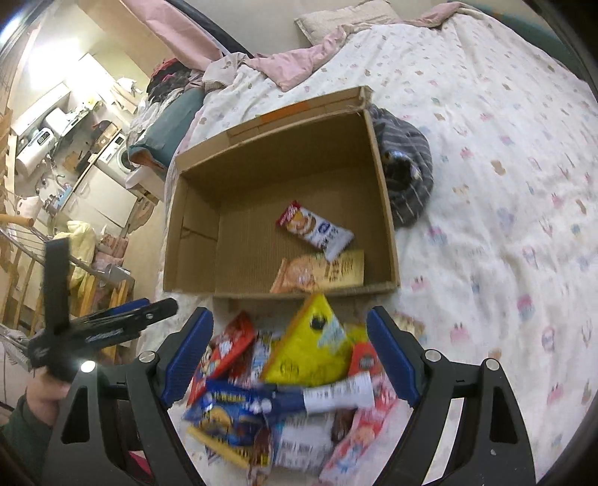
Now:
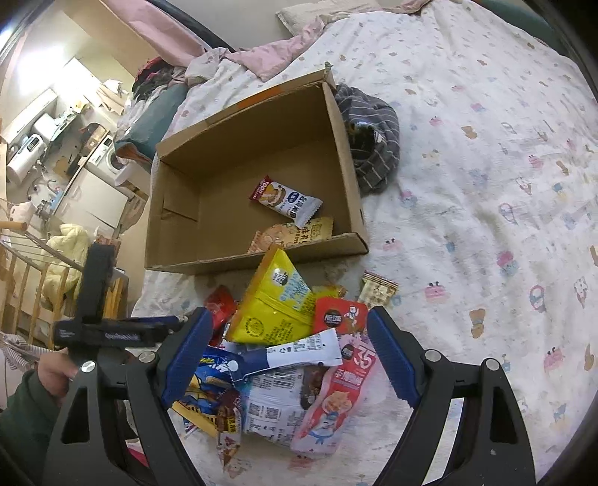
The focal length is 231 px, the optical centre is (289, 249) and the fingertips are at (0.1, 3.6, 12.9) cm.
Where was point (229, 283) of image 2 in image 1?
[252, 310]
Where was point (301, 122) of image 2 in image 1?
[334, 148]
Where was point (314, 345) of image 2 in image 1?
[350, 390]
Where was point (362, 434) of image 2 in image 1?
[379, 461]
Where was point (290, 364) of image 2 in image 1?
[326, 408]
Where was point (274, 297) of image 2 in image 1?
[312, 341]
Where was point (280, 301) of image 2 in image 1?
[318, 346]
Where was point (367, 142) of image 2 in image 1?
[399, 172]
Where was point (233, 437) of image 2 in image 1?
[264, 469]
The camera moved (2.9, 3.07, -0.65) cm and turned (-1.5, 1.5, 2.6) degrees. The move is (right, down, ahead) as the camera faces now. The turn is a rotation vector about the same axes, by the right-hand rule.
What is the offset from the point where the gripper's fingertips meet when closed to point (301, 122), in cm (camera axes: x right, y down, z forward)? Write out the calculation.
In image 1: (334, 148)
Lens distortion: too large to triangulate
Depth by eye ≈ 27.1 cm
Right of the camera ≈ 1.5 cm
Down from the camera ≈ -16.7 cm
From the fingertips = (right, down, depth) - fingertips = (1.5, -16.7, 27.1) - (0.1, 3.6, 12.9) = (1.4, -20.3, 14.2) cm
Between the fingers? no
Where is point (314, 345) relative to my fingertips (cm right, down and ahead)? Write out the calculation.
In image 1: (350, 390)
Lens distortion: too large to triangulate
Depth by eye ≈ 16.0 cm
Right of the camera ≈ 1.9 cm
Down from the camera ≈ 7.1 cm
From the fingertips = (right, down, depth) - fingertips = (1.9, 7.1, 16.0) - (0.1, 3.6, 12.9) = (1.8, 3.5, 3.1) cm
Between the fingers? no
